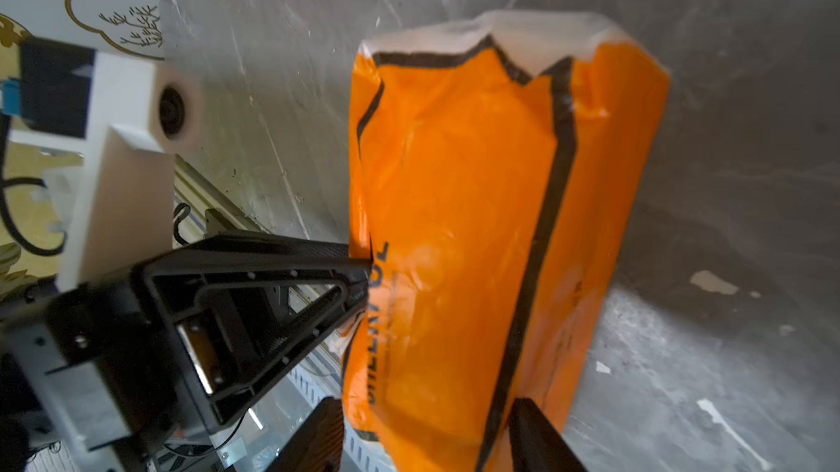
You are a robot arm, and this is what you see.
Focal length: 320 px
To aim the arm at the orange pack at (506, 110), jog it 19 mm to the right and 79 mm up.
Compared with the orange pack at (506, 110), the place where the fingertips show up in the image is lower.
